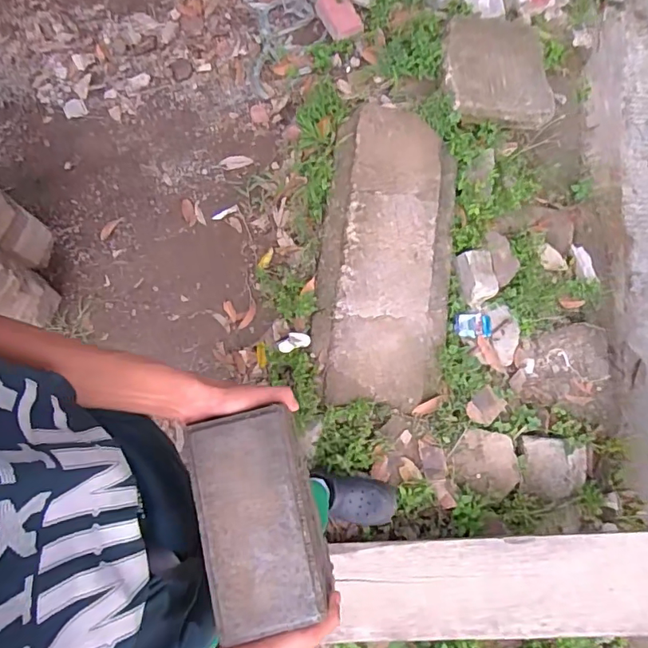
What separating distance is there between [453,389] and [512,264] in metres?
0.473

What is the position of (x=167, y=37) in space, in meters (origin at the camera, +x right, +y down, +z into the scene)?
(-0.554, -1.011, 1.718)

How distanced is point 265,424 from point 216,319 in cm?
105.8

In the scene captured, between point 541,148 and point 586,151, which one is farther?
point 586,151

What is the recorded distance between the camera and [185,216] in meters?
1.596

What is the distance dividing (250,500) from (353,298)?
1.017 metres

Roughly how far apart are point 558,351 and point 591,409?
19.6 cm

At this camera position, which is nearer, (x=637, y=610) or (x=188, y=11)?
(x=637, y=610)

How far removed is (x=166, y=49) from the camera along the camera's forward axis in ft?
5.660

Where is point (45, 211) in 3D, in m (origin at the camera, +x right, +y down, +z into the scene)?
(-0.891, -0.362, 1.558)

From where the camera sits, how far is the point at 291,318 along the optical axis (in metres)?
1.480

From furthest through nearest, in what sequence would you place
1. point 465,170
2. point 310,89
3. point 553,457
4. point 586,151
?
point 586,151, point 310,89, point 465,170, point 553,457

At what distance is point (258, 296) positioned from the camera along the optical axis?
1.523 meters

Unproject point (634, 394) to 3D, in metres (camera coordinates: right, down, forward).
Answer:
(1.230, 0.280, 1.929)

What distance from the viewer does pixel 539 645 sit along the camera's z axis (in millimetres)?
1239

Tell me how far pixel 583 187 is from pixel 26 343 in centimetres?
183.5

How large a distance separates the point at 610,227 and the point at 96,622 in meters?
2.188

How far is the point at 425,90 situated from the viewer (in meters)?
1.595

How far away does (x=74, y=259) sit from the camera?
1537 mm

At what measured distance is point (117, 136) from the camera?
1.660m

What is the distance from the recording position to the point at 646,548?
109.6cm

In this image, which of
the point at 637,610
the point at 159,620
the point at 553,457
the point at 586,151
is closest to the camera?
the point at 159,620

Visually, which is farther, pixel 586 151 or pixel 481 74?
pixel 586 151
